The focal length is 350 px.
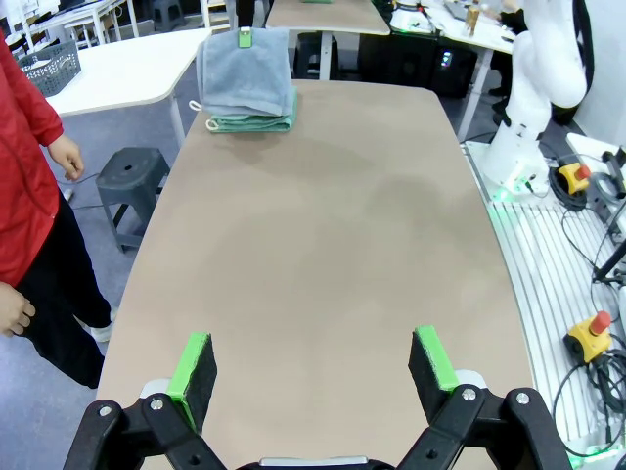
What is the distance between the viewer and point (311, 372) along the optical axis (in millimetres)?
422

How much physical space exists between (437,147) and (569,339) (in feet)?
1.627

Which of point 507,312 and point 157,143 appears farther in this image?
point 157,143

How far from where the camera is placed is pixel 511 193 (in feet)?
2.672

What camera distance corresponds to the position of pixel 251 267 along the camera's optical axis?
1.695ft

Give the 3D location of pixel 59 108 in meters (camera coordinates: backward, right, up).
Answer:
(-0.858, -0.791, 0.417)

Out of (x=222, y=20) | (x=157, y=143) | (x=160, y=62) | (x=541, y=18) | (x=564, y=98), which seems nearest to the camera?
(x=541, y=18)

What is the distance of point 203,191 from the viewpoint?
0.614 m

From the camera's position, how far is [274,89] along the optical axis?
63.5 cm

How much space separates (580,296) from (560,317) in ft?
0.328

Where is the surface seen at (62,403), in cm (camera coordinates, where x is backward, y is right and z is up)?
(-111.3, -104.4, -68.1)

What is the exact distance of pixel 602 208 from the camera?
801 mm

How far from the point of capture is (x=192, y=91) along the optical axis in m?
2.541

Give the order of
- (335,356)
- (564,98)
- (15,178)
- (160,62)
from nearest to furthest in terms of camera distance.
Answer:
(335,356)
(15,178)
(564,98)
(160,62)

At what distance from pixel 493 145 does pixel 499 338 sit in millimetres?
582

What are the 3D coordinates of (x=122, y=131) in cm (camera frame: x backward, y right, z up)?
(-223.5, -136.2, 79.1)

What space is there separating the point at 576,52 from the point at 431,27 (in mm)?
1350

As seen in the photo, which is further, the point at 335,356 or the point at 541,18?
the point at 541,18

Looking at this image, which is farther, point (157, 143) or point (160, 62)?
point (157, 143)

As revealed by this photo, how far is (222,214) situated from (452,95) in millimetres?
2655

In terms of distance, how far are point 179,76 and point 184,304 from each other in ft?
2.537

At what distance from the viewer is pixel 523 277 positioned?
2.234 ft

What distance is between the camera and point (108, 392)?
38.6 centimetres
